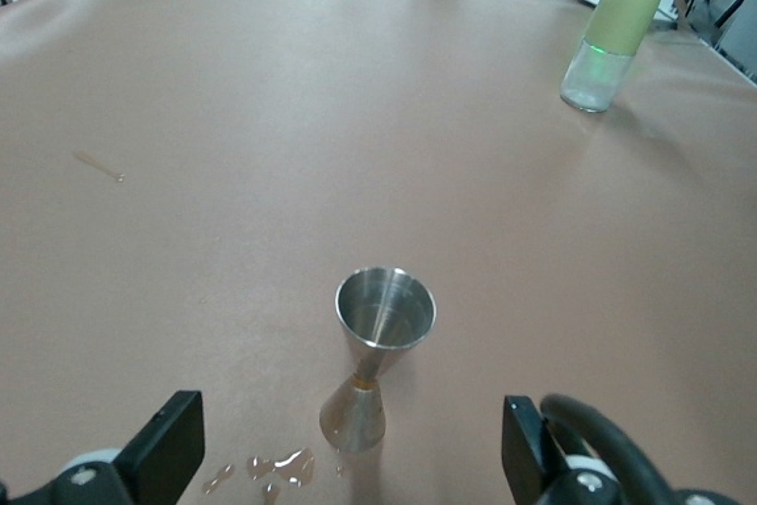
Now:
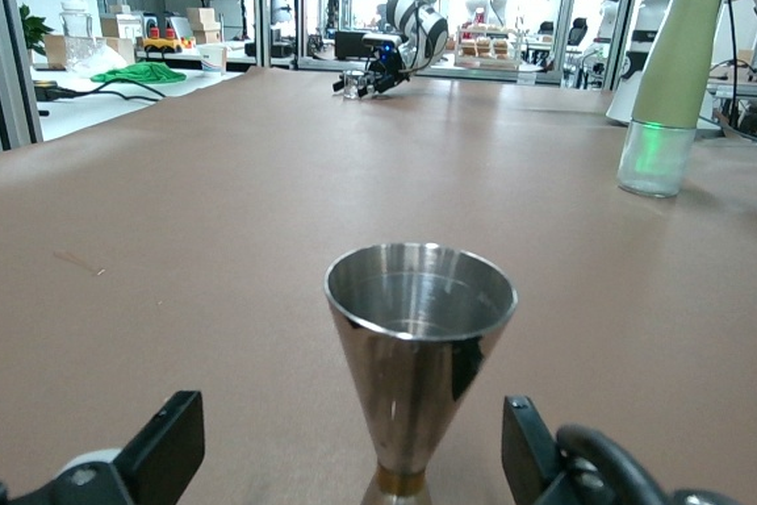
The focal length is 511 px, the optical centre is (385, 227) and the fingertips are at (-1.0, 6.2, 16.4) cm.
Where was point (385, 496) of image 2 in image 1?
[354, 388]
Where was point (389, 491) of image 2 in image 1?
[357, 386]
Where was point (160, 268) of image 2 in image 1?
[172, 177]
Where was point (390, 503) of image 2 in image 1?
[357, 392]
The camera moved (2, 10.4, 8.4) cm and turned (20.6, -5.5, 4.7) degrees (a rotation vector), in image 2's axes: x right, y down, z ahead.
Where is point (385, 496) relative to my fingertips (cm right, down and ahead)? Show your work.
Same point in image 1: (354, 388)
Lens distortion: small
Without the rotation = (354, 388) rotated by (-20.6, 5.5, -4.7) degrees = (427, 628)
Shift in y = 628 − 496 = 132 px
Pixels from centre = 628 − 227 = 401 px
Depth = (focal length × move down − pixels from centre × move ahead) / shift = (511 × 10.4 − 401 × 8.4) / 132 = (5314.4 − 3368.4) / 132 = 1946 / 132 = 14.7 cm
Right of the camera = (x − centre x) × depth / focal length = (385 − 385) × 14.7 / 511 = 0.0 cm
Down from the camera = (y − centre y) × depth / focal length = (496 − 227) × 14.7 / 511 = 7.7 cm
From the fingertips = (right, down, depth) − fingertips = (0.0, 7.7, 14.7) − (-1.0, 6.2, 16.4) = (1.0, 1.5, -1.7) cm
If I closed now, would that point be between the fingertips? maybe
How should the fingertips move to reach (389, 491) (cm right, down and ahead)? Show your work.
Same point in image 1: (357, 386)
Lens distortion: small
Without the rotation = (357, 386) rotated by (-20.6, 5.5, -4.7) degrees = (430, 625)
Shift in y = 625 − 491 = 134 px
Pixels from centre = 625 − 227 = 398 px
Depth = (focal length × move down − pixels from centre × move ahead) / shift = (511 × 10.4 − 398 × 8.4) / 134 = (5314.4 − 3343.2) / 134 = 1971.2 / 134 = 14.7 cm
Right of the camera = (x − centre x) × depth / focal length = (389 − 385) × 14.7 / 511 = 0.1 cm
Down from the camera = (y − centre y) × depth / focal length = (491 − 227) × 14.7 / 511 = 7.6 cm
From the fingertips = (right, down, depth) − fingertips = (0.1, 7.6, 14.7) − (-1.0, 6.2, 16.4) = (1.1, 1.4, -1.7) cm
If I closed now, would that point be between the fingertips? maybe
